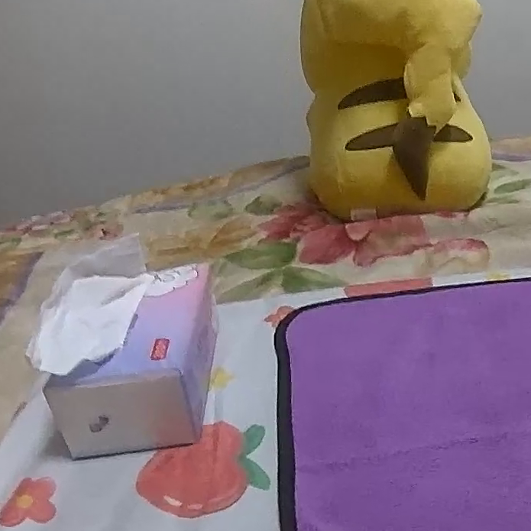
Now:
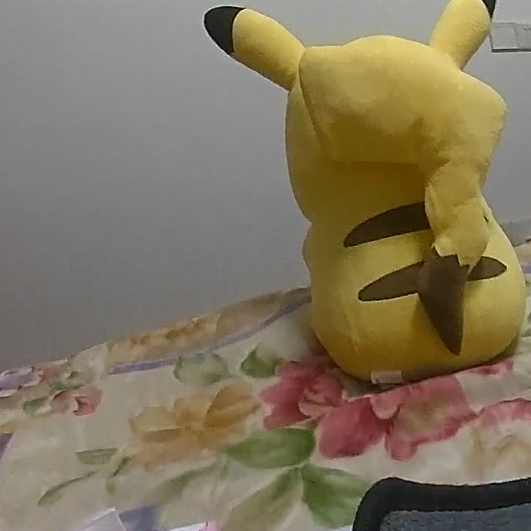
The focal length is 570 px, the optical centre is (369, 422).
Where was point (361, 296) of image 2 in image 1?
[347, 147]
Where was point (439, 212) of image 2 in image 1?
[414, 83]
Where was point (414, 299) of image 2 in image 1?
[389, 151]
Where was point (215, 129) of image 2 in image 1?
[244, 29]
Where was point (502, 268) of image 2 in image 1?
[468, 137]
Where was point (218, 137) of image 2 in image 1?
[246, 36]
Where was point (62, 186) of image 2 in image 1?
[97, 72]
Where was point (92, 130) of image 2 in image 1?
[130, 23]
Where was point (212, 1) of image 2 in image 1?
out of view
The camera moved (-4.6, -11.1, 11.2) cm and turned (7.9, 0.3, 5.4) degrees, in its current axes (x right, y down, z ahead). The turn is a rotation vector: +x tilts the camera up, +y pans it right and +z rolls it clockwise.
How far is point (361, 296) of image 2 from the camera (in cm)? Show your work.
Match in image 1: (347, 147)
Lens distortion: too large to triangulate
Depth by eye ≈ 53.7 cm
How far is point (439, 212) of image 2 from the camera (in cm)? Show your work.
Match in image 1: (414, 83)
Lens distortion: too large to triangulate
Depth by eye ≈ 47.9 cm
